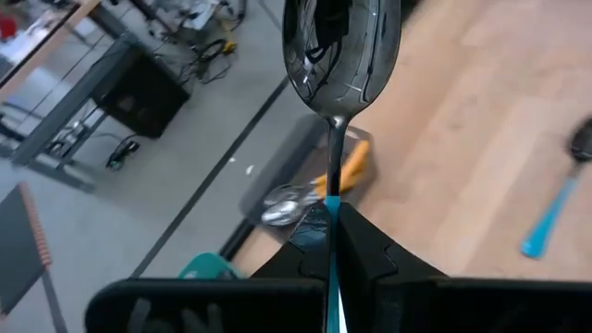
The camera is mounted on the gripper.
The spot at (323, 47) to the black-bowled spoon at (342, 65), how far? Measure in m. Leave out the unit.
0.01

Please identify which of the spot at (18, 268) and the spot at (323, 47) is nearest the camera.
spot at (323, 47)

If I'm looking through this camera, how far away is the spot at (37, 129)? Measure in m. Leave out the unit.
2.07

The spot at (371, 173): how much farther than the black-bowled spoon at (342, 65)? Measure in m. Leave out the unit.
0.37

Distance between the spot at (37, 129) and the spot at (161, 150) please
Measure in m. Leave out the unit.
0.81

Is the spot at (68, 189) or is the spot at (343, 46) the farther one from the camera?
spot at (68, 189)

